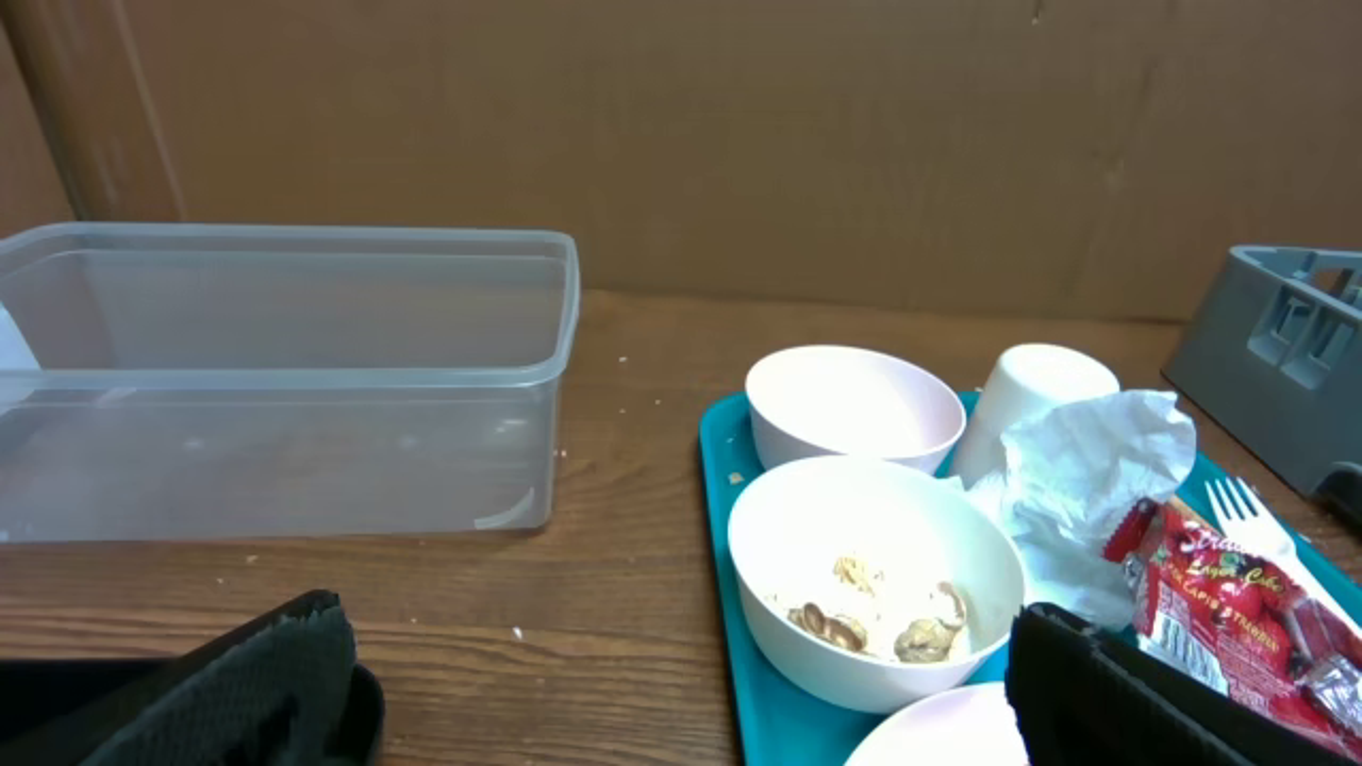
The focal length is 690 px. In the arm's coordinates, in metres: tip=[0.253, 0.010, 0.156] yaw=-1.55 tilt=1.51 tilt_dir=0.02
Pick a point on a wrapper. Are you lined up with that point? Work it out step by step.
Wrapper: pixel (1224, 607)
Spot straight below the gripper: below the picture
Offset right in the picture ~ 0.219 m
Offset up in the picture ~ 0.121 m
Picture right, in the arm's axes = (cos(yaw), sin(yaw)) = (cos(-1.55), sin(-1.55)) = (0.021, -1.000)
Picture up, in the arm's axes = (-sin(yaw), cos(yaw)) = (1.000, 0.021)
Move = offset right * picture right + offset up * picture up = 0.219 * (0.021, -1.000) + 0.121 * (1.000, 0.021) = (0.126, -0.216) m
Target = tip + move = (0.253, 0.010) + (0.126, -0.216) = (0.379, -0.206) m
Length of the move = sqrt(0.126**2 + (-0.216)**2) = 0.250 m
Lined up (within 0.02 m)? 0.250 >= 0.02, so no
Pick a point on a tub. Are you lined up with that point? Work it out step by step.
Tub: pixel (277, 384)
Spot straight below the gripper: below the picture
Offset right in the picture ~ -0.158 m
Offset up in the picture ~ 0.175 m
Picture right, in the arm's axes = (cos(yaw), sin(yaw)) = (cos(-1.55), sin(-1.55)) = (0.021, -1.000)
Picture up, in the arm's axes = (-sin(yaw), cos(yaw)) = (1.000, 0.021)
Move = offset right * picture right + offset up * picture up = -0.158 * (0.021, -1.000) + 0.175 * (1.000, 0.021) = (0.172, 0.162) m
Target = tip + move = (0.253, 0.010) + (0.172, 0.162) = (0.425, 0.172) m
Length of the move = sqrt(0.172**2 + 0.162**2) = 0.236 m
Lined up (within 0.02 m)? 0.236 >= 0.02, so no
